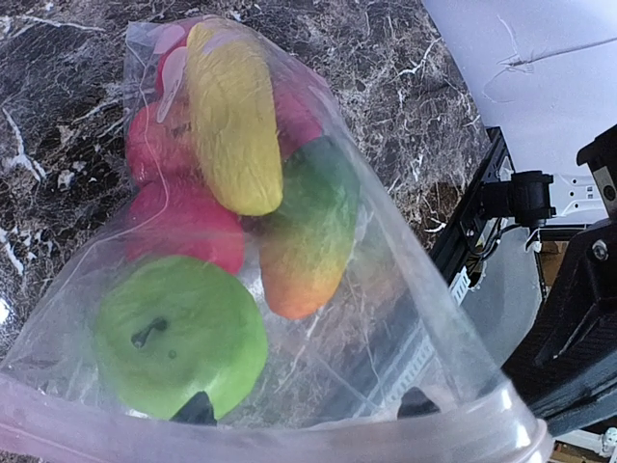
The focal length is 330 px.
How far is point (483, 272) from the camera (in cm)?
53.7
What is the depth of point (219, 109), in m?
0.166
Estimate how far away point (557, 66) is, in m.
0.429
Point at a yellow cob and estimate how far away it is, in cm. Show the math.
Pixel: (234, 117)
Opposite edges: (191, 124), (275, 114)
Size in pixels = sqrt((275 - 191)^2 + (124 - 114)^2) = 85 px
Actual size: about 4.7 cm
Depth = focal length * actual size / size in pixels = 330 * 4.7 / 85 = 18.2 cm
